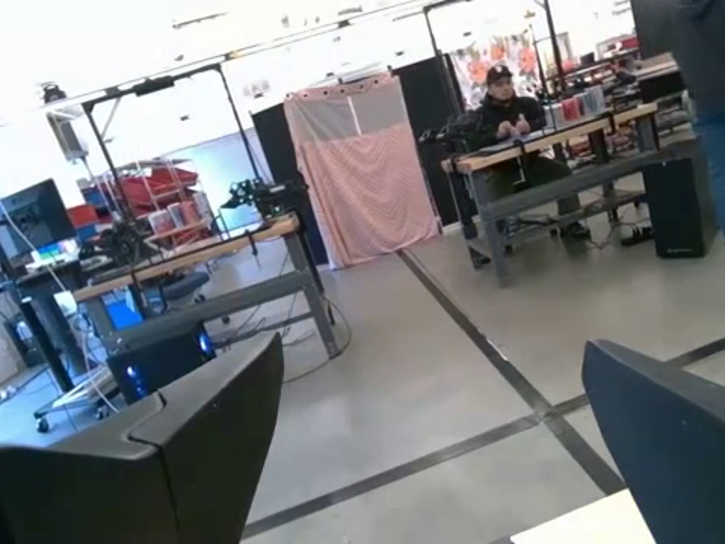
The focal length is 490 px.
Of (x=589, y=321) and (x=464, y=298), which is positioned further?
(x=464, y=298)

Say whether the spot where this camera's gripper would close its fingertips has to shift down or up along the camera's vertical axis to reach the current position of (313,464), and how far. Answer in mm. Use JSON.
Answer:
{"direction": "down", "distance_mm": 745}

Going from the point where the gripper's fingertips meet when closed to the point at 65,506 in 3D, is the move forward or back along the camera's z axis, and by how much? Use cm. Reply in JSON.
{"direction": "back", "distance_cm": 6.1}

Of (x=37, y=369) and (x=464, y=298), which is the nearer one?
(x=464, y=298)

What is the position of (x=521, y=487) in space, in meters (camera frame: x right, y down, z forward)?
(0.496, 0.669, 1.484)

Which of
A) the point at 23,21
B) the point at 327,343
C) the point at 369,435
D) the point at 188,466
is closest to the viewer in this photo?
the point at 188,466

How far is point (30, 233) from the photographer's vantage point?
9.478 feet

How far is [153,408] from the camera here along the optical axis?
0.238ft

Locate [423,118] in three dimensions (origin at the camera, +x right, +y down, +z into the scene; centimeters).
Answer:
(52.3, -129.1, 411.3)

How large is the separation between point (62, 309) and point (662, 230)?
3.686 meters

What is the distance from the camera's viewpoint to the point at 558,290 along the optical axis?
2.771 m

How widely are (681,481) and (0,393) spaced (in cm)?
516.3

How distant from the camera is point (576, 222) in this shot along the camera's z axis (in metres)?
3.439

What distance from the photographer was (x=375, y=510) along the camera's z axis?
1.613 metres

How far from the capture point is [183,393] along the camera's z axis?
0.077 metres

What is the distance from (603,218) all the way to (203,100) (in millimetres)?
3286

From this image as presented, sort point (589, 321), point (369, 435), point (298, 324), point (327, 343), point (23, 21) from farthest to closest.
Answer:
1. point (23, 21)
2. point (298, 324)
3. point (327, 343)
4. point (589, 321)
5. point (369, 435)

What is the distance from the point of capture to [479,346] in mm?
2429

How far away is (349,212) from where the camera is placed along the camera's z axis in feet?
13.698

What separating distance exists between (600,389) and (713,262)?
3002mm

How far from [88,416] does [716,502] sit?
366.4 cm

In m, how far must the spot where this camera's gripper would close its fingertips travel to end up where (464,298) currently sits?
3.077

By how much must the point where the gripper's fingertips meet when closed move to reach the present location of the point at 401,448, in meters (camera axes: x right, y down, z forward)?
(0.131, 0.654, 1.761)

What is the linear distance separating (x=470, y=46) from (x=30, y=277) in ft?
12.155

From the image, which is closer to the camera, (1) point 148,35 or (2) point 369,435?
(2) point 369,435

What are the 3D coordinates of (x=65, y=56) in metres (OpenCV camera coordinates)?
(-2.521, -1.836, 4.377)

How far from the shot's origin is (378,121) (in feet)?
13.309
